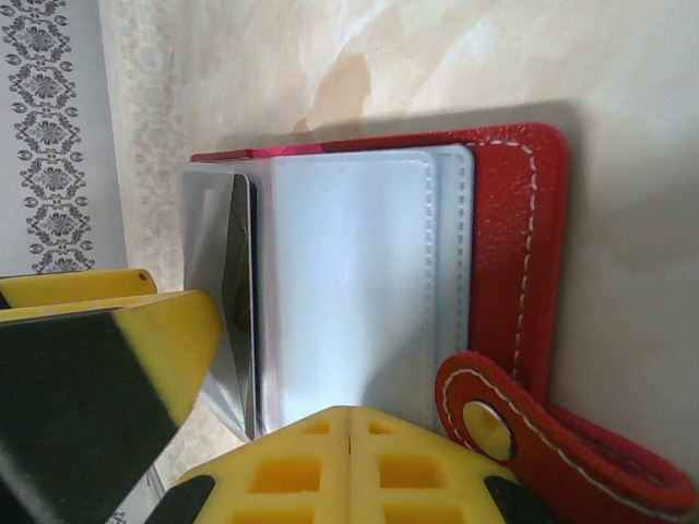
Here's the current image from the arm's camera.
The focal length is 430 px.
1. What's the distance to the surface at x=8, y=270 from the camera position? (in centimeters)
52.9cm
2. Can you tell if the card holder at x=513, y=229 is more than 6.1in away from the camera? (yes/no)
no
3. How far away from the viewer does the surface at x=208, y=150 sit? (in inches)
8.0in
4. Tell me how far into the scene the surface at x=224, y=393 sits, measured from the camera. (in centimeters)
14.6cm
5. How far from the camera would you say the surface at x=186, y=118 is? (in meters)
0.232m
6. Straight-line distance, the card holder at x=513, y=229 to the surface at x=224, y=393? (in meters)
0.116m
